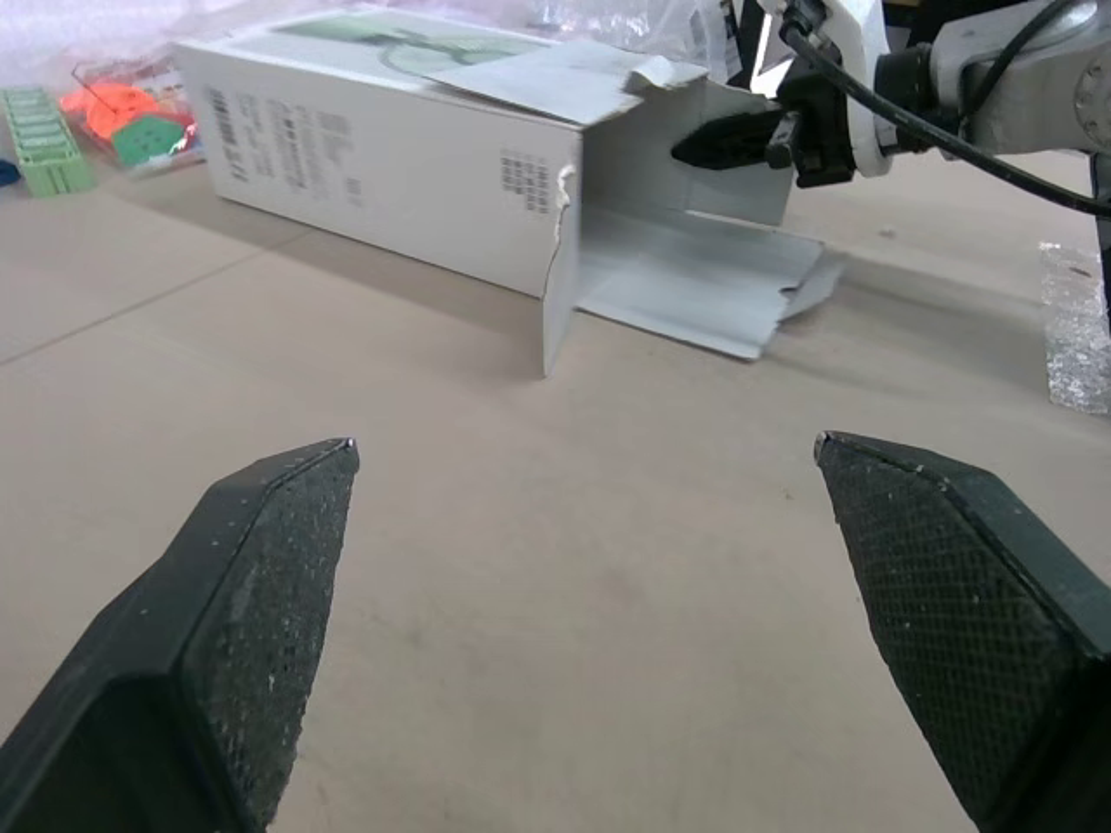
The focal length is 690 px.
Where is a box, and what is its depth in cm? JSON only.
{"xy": [499, 157], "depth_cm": 29.2}
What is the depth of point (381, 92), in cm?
30.3
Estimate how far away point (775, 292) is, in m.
0.349
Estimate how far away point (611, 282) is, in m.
0.346
